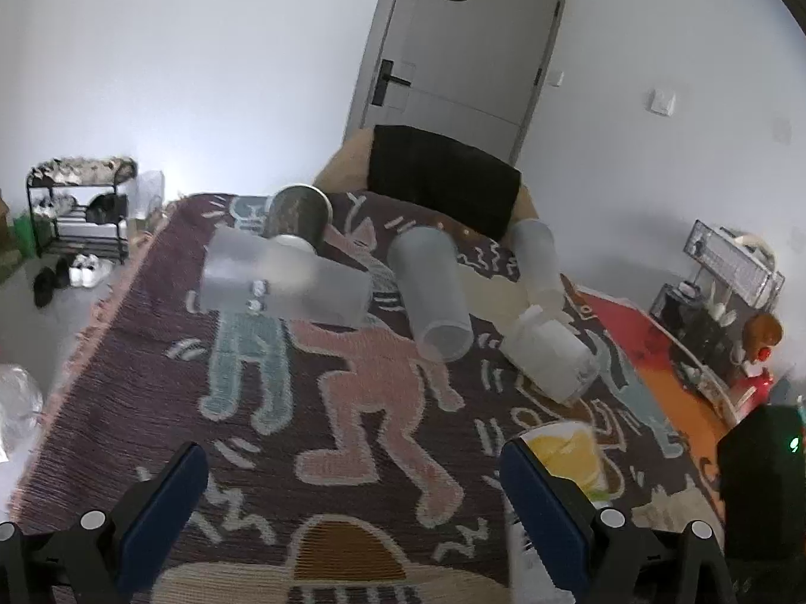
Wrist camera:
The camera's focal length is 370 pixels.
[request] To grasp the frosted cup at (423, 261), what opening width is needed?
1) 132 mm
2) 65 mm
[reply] 2) 65 mm
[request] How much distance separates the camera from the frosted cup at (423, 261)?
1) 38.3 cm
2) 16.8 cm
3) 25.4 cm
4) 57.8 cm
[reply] 1) 38.3 cm
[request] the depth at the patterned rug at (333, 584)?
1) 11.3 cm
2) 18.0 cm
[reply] 2) 18.0 cm
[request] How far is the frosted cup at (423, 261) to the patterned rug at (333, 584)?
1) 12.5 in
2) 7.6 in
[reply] 1) 12.5 in
